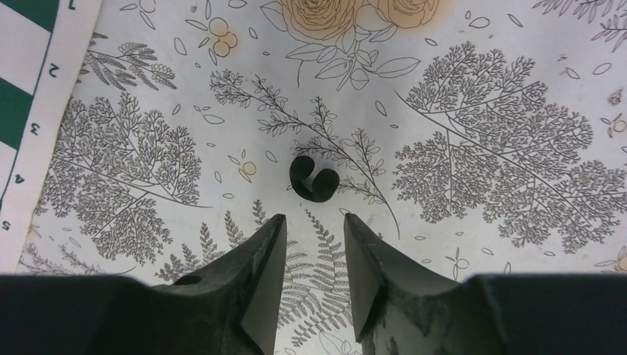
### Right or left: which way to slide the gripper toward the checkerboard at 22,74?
left

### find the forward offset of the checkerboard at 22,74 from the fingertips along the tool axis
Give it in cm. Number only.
7.2

